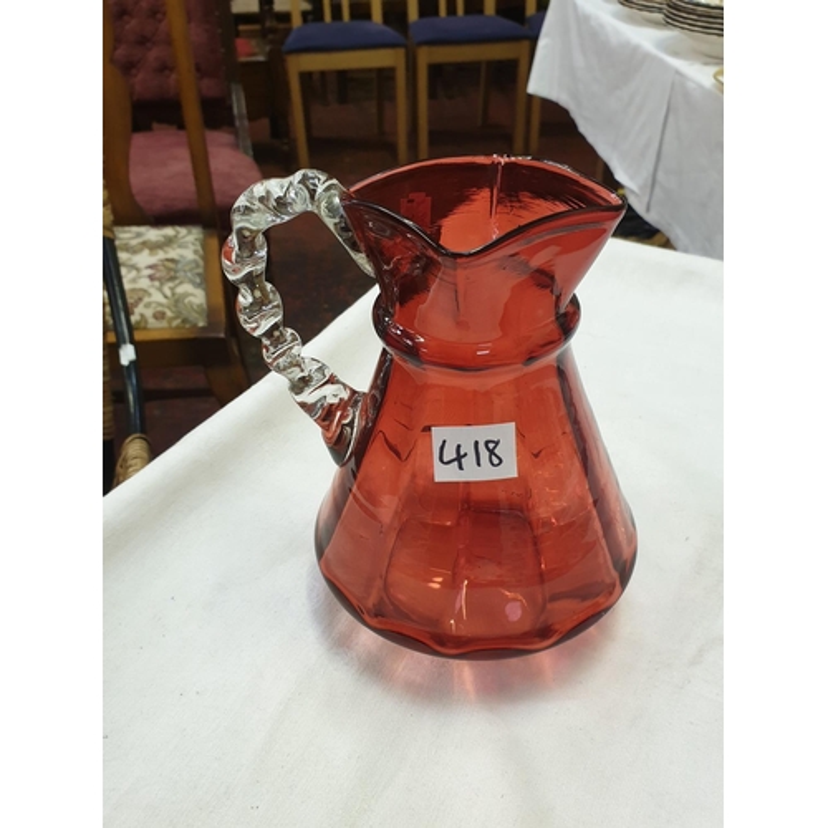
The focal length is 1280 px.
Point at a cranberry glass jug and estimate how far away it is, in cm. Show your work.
Location: (457, 399)
Edges: (413, 166), (502, 653)
Span in the image = sqrt((502 - 413)^2 + (653 - 166)^2) = 495 px
True span ≈ 20.1 cm
Distance = focal length * true span / span in the image = 1280 * 20.1 / 495 = 52.0 cm
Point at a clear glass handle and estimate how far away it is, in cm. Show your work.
Location: (269, 302)
Edges: (269, 179), (338, 461)
Span in the image = sqrt((338 - 269)^2 + (461 - 179)^2) = 290 px
True span ≈ 11.9 cm
Distance = focal length * true span / span in the image = 1280 * 11.9 / 290 = 52.5 cm
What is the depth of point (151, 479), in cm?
61.8
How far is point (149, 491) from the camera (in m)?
0.61
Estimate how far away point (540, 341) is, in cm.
50.5
